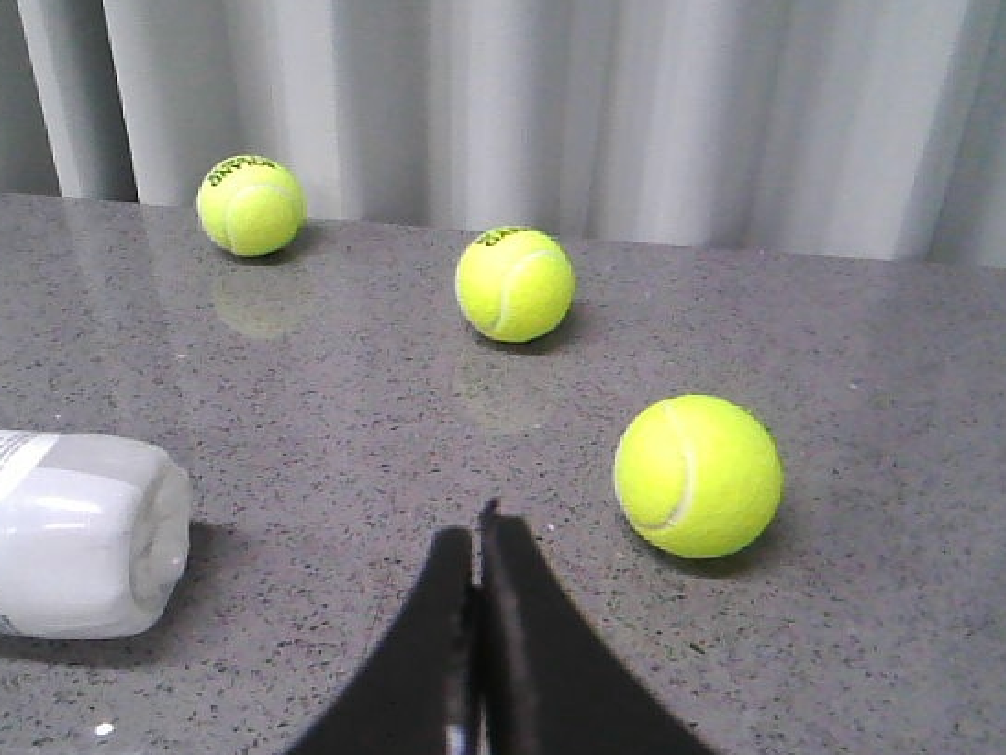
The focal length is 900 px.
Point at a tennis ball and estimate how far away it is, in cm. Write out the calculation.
Pixel: (698, 465)
Endpoints: (615, 476), (782, 476)
Size in the image = 782 - 615 = 167 px
Actual size ≈ 6.6 cm
Depth = focal length · actual size / size in the image = 900 · 6.6 / 167 = 35.6 cm
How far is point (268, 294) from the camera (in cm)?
57.1
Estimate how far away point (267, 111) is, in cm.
67.3
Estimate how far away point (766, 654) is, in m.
0.341
